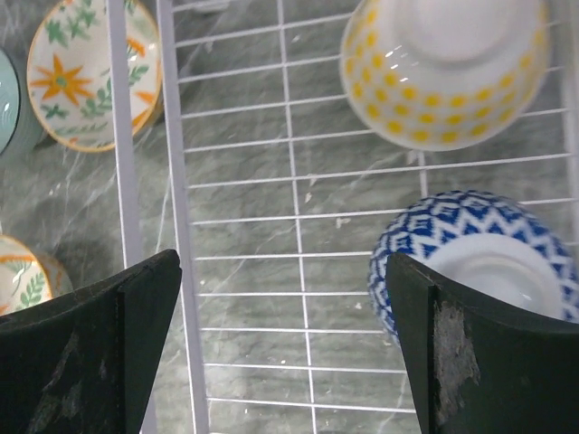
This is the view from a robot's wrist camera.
Report fingertip-to-flowered bowl at [33, 278] range. Answer in cm. A rough figure will do. Leave out the unit.
31
